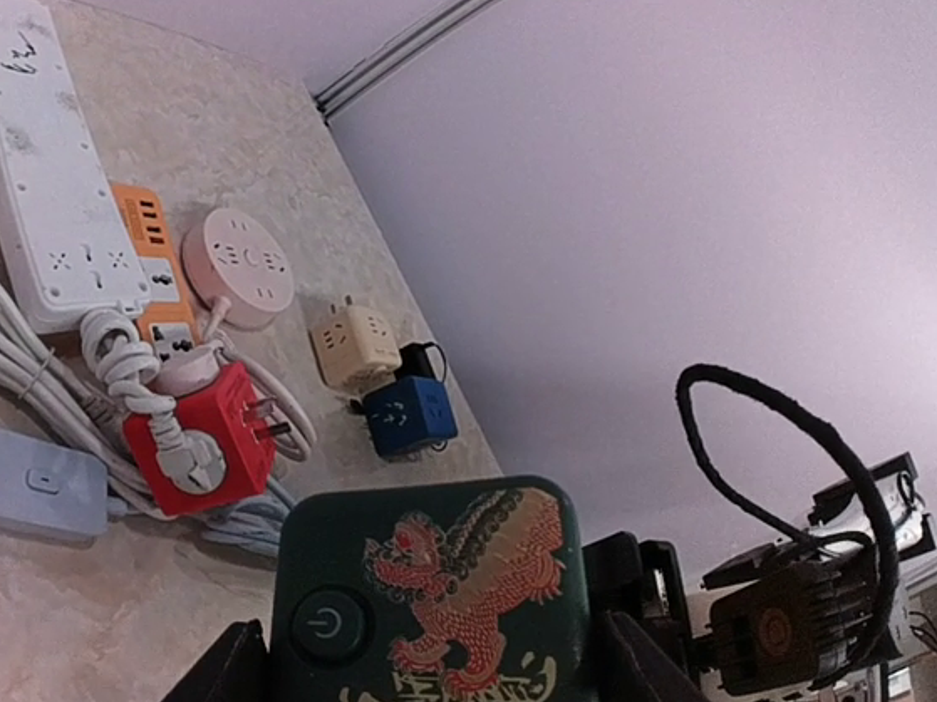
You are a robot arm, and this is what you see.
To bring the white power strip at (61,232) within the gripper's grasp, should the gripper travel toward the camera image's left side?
Yes.
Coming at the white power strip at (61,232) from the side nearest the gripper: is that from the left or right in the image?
Right.
